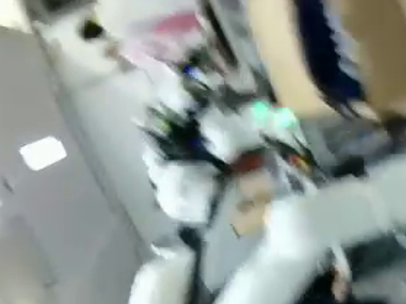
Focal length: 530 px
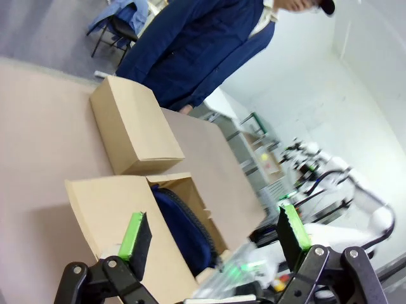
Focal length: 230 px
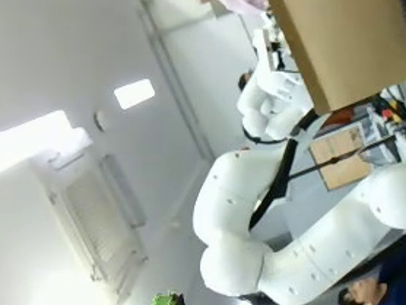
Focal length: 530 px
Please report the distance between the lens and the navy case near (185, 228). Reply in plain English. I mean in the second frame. Roughly 0.46 metres from the viewpoint.
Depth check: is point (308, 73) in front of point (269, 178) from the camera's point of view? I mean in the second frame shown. No
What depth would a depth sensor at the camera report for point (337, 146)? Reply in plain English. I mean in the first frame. Roughly 2.53 metres from the viewpoint.
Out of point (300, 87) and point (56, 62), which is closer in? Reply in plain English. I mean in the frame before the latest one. It's point (56, 62).
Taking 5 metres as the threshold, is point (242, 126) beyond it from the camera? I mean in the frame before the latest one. No
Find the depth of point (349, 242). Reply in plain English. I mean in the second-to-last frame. 0.74 metres.
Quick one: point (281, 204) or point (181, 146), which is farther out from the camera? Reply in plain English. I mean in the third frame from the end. point (181, 146)
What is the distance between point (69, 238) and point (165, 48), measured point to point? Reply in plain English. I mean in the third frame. Looks like 3.38 metres.
